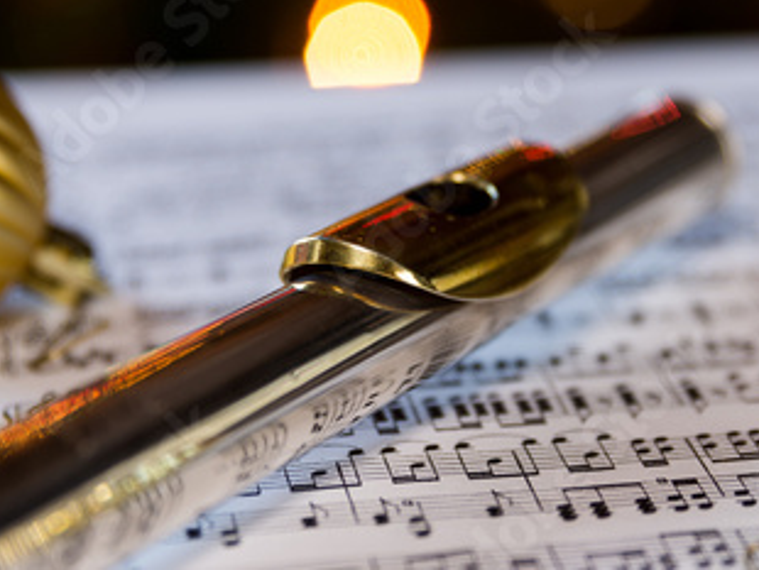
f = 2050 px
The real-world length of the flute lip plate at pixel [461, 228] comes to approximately 3.6 cm.
